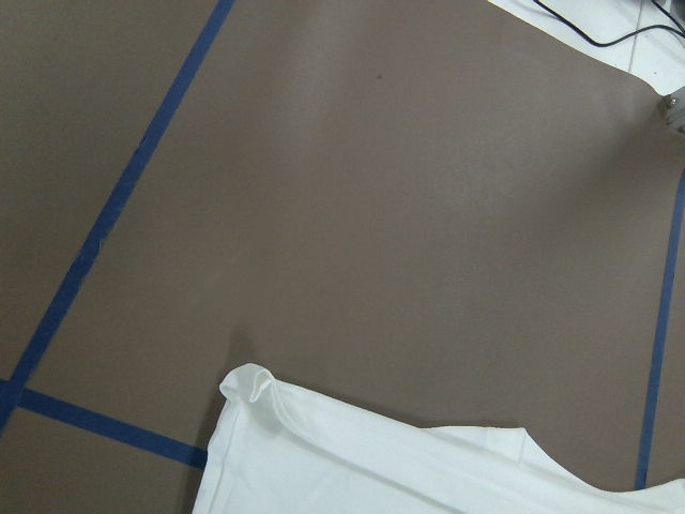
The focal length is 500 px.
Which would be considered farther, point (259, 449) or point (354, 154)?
point (354, 154)

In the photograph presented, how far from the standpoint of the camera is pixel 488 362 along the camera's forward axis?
0.338 metres

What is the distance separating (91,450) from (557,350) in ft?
0.993

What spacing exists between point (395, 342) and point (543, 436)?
0.121 metres

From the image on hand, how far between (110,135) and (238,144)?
77 millimetres

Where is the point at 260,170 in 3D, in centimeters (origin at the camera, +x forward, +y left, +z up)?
(32.7, 5.4, 5.9)

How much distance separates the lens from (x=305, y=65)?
13.94 inches

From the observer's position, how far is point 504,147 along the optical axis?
38.3 cm

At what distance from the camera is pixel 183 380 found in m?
0.285

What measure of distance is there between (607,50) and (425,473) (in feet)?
1.782

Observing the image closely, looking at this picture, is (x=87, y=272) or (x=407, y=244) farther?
(x=407, y=244)

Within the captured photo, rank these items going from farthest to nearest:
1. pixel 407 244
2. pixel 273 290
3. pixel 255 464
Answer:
pixel 407 244, pixel 273 290, pixel 255 464

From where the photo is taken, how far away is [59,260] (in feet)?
0.928

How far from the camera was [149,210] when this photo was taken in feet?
0.993

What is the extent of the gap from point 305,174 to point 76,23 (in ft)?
0.572

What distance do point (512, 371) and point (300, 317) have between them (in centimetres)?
15.1

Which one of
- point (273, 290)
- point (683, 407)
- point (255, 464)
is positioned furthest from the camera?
point (683, 407)

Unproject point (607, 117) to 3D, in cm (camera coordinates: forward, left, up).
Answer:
(41.9, -22.3, 12.0)

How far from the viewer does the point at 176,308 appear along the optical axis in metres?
0.293

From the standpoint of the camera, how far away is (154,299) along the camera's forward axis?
0.291m

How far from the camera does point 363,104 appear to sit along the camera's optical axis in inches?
14.15

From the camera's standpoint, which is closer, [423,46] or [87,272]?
[87,272]

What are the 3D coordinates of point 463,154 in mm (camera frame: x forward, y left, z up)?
(372, -90, 79)
